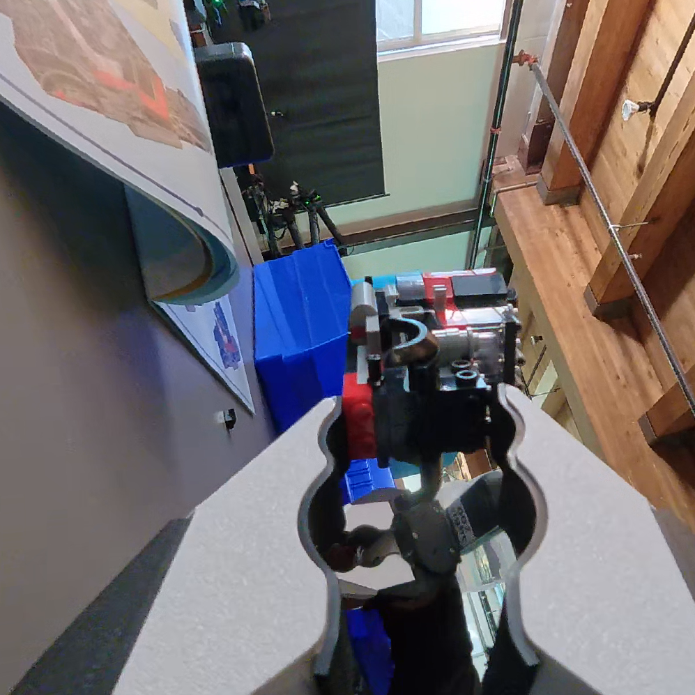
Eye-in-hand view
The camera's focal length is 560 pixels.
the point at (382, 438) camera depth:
13.1 cm.
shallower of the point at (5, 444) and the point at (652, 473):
The point at (5, 444).
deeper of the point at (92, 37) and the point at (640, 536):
The point at (92, 37).
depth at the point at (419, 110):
495.5 cm.
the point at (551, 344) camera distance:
474.0 cm.
